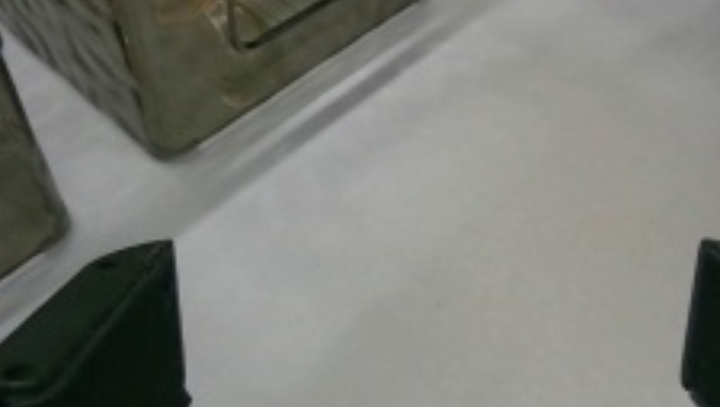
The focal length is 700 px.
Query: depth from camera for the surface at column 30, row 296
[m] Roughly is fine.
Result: 0.21
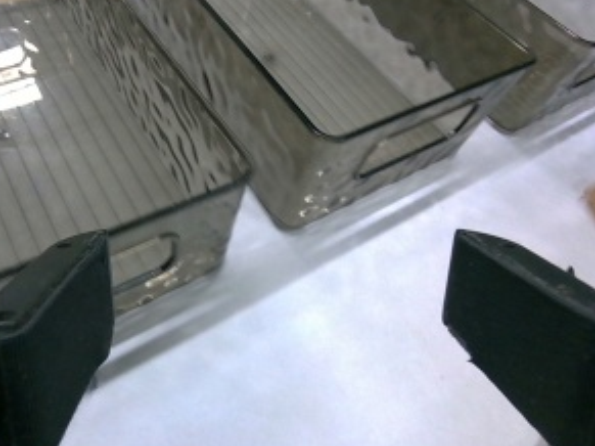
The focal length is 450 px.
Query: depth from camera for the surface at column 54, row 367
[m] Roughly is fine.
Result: 0.07
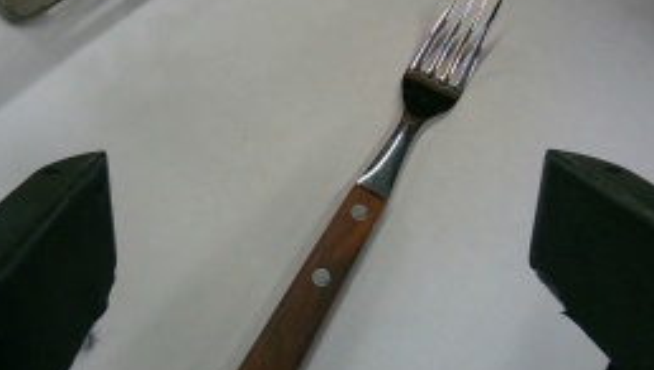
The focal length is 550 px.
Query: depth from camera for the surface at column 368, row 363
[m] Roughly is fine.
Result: 0.18
